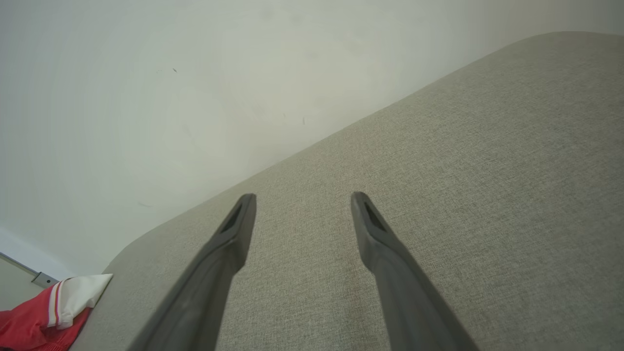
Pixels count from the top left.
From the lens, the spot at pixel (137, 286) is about 0.35 m away.
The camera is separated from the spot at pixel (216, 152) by 0.59 m.
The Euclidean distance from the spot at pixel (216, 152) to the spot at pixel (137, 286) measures 0.33 m.
